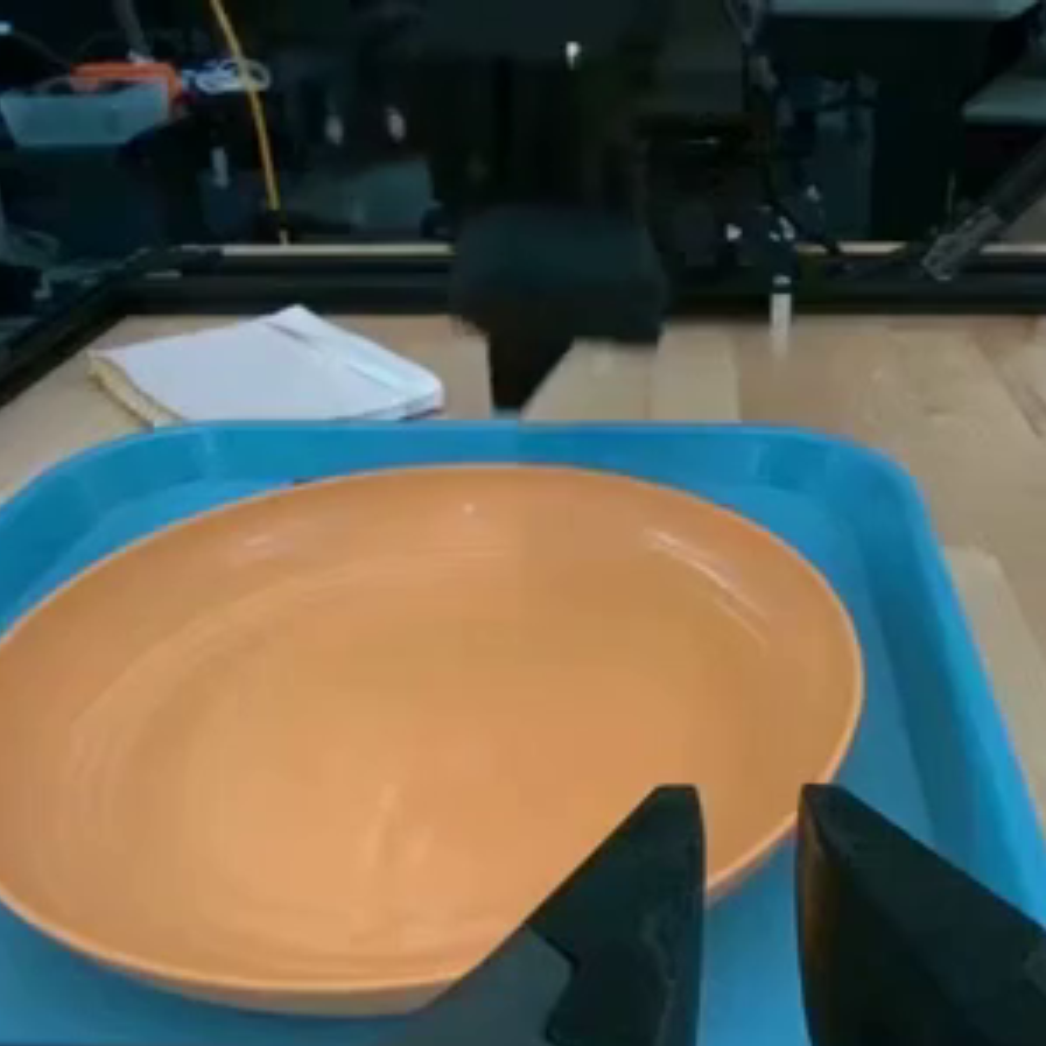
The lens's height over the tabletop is two hundred thirteen millimetres.
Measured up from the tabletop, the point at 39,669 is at twenty-five millimetres.
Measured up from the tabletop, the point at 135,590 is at twenty-eight millimetres.
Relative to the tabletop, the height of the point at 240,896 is zero millimetres.
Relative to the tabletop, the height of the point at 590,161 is one hundred fifty-one millimetres.
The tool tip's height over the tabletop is one hundred thirty-eight millimetres.
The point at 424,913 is zero millimetres above the tabletop.
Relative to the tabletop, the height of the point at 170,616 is eighteen millimetres.
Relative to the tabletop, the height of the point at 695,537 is thirty millimetres.
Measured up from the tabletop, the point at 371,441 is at eighteen millimetres.
